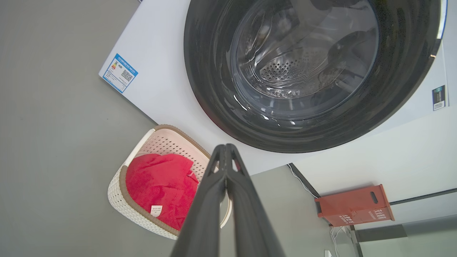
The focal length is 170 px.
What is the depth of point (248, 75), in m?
0.44
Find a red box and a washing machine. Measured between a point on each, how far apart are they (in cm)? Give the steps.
Red box: pixel (357, 206), depth ≈ 134.5 cm
Washing machine: pixel (276, 77), depth ≈ 44.4 cm
Offset in the image plane ≈ 120.8 cm
Depth offset = 134.5 - 44.4 = 90.1 cm
Straight-line distance = √(offset in the image plane² + depth offset²) = √(120.8² + 90.1²) = 150.7 cm
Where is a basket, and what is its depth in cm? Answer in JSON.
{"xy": [165, 140], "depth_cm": 50.6}
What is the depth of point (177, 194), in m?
0.45
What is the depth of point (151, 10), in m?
0.36
